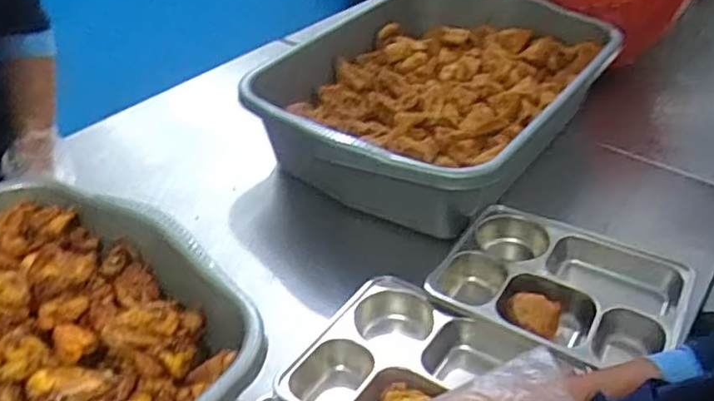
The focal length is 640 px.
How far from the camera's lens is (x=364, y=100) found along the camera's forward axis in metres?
1.179

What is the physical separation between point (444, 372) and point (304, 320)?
263 mm

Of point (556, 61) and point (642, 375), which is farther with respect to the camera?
point (556, 61)

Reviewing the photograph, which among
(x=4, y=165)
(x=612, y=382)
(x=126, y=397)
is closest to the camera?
(x=612, y=382)

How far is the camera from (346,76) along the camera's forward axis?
4.082 ft

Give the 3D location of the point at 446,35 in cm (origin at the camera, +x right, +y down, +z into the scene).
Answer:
(20.2, -37.3, 144.6)

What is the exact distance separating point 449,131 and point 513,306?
1.251 ft

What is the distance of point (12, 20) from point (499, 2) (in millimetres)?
1078

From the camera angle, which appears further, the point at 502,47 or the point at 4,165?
the point at 502,47

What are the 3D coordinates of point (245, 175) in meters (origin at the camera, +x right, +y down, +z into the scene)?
(-0.268, -0.059, 1.536)

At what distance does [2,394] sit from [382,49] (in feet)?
3.232

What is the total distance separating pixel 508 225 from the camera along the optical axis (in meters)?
0.958

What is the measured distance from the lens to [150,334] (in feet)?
2.130

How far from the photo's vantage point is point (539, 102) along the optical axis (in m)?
1.130

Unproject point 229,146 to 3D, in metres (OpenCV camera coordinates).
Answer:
(-0.295, -0.126, 1.483)

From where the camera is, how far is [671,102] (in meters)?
1.473

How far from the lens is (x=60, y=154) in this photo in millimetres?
1050

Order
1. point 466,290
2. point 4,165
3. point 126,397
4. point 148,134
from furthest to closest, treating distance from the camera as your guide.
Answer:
point 148,134 → point 4,165 → point 466,290 → point 126,397

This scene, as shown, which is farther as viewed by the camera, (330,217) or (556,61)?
(556,61)

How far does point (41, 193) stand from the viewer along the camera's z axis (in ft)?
2.627

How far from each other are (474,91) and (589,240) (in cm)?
38.6

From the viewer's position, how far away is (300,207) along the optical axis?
108.0 centimetres

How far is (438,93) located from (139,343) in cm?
73.8
